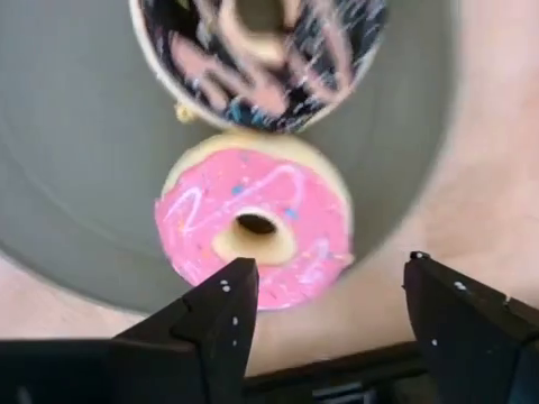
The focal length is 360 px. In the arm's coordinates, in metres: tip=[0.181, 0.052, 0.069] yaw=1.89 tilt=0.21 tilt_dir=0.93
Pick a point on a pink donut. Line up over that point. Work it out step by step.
Pink donut: pixel (255, 228)
Spot straight below the gripper: (314, 214)
Offset right in the picture ≈ -0.023 m
Offset up in the picture ≈ -0.012 m
Picture right, in the arm's axes = (cos(yaw), sin(yaw)) = (cos(1.89), sin(1.89)) = (-0.314, 0.949)
Picture up, in the arm's axes = (-sin(yaw), cos(yaw)) = (-0.949, -0.314)
Move = offset right × picture right + offset up × picture up = -0.023 × (-0.314, 0.949) + (-0.012) × (-0.949, -0.314) = (0.019, -0.018) m
New position = tip + move = (0.181, 0.052) + (0.019, -0.018) = (0.200, 0.034) m
Distance to move = √(0.019² + (-0.018)²) = 0.026 m
Lined up already (within 0.02 m)? 0.026 ≥ 0.02, so no
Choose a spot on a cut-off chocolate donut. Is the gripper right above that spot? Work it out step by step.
Cut-off chocolate donut: pixel (261, 56)
Spot straight below the gripper: (314, 214)
Offset right in the picture ≈ -0.017 m
Offset up in the picture ≈ 0.053 m
Picture right, in the arm's axes = (cos(yaw), sin(yaw)) = (cos(1.89), sin(1.89)) = (-0.314, 0.949)
Picture up, in the arm's axes = (-sin(yaw), cos(yaw)) = (-0.949, -0.314)
Move = offset right × picture right + offset up × picture up = -0.017 × (-0.314, 0.949) + 0.053 × (-0.949, -0.314) = (-0.045, -0.033) m
New position = tip + move = (0.181, 0.052) + (-0.045, -0.033) = (0.136, 0.019) m
Distance to move = √((-0.045)² + (-0.033)²) = 0.056 m
Lined up (within 0.02 m)? 0.056 ≥ 0.02, so no
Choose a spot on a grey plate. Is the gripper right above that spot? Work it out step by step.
Grey plate: pixel (36, 168)
Spot straight below the gripper: (314, 214)
Offset right in the picture ≈ -0.115 m
Offset up in the picture ≈ 0.005 m
Picture right, in the arm's axes = (cos(yaw), sin(yaw)) = (cos(1.89), sin(1.89)) = (-0.314, 0.949)
Picture up, in the arm's axes = (-sin(yaw), cos(yaw)) = (-0.949, -0.314)
Move = offset right × picture right + offset up × picture up = -0.115 × (-0.314, 0.949) + 0.005 × (-0.949, -0.314) = (0.031, -0.111) m
New position = tip + move = (0.181, 0.052) + (0.031, -0.111) = (0.212, -0.059) m
Distance to move = √(0.031² + (-0.111)²) = 0.115 m
Lined up (within 0.02 m)? 0.115 ≥ 0.02, so no
